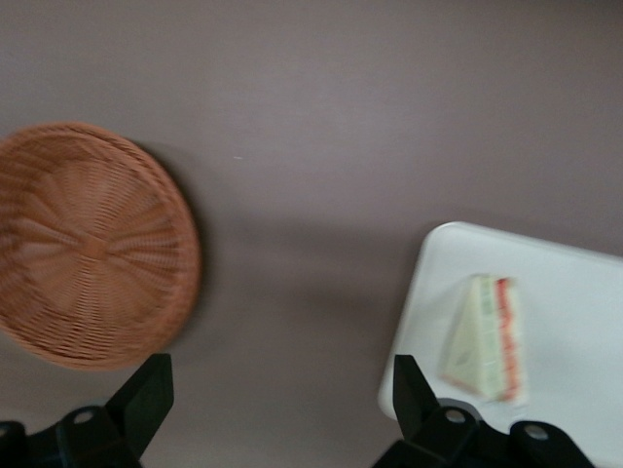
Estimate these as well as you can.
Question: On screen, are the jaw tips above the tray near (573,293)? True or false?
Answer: false

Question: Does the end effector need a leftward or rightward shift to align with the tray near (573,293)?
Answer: right

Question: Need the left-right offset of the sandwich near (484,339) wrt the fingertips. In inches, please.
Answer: right: 7.6 inches

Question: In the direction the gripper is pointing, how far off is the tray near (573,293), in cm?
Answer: 27.5 centimetres

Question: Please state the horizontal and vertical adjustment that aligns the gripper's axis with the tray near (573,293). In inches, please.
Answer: right: 12.7 inches and down: 2.3 inches

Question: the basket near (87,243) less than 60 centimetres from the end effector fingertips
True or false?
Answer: true

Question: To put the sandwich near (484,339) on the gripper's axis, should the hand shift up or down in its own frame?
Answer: down

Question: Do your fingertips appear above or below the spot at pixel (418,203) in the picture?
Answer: below

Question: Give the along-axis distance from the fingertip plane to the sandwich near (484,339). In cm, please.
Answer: 22.1 centimetres

